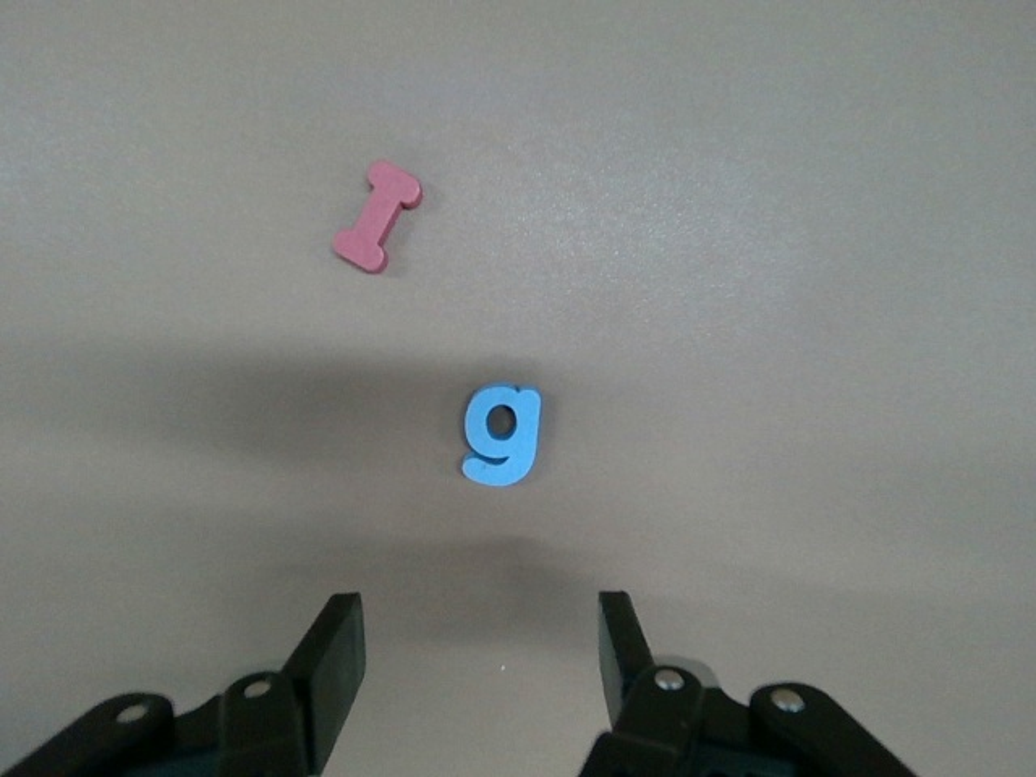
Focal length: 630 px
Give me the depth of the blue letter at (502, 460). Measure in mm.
The camera is 203 millimetres from the blue letter at (502, 460).
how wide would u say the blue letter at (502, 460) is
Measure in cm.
Just about 2.3 centimetres.
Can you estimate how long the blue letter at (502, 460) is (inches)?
close to 1.3 inches
